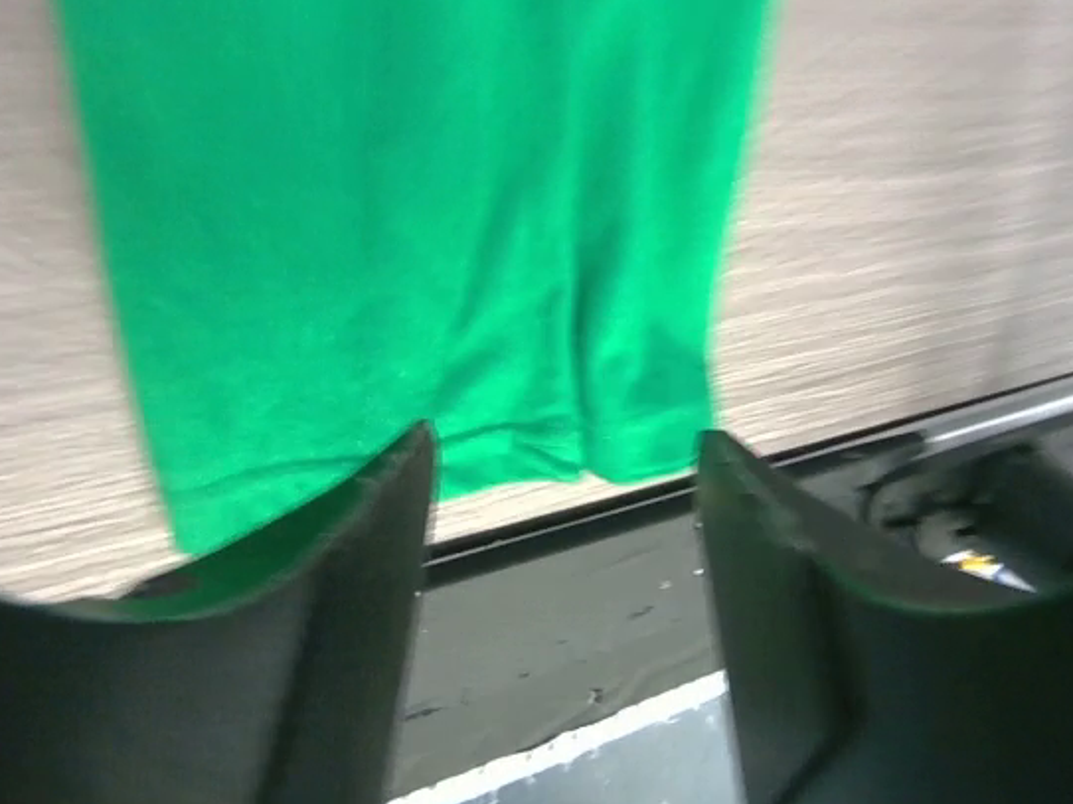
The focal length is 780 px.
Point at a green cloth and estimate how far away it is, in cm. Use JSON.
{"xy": [413, 121], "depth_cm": 19.7}
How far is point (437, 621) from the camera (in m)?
0.283
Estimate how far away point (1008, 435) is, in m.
0.408
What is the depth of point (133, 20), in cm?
16.3
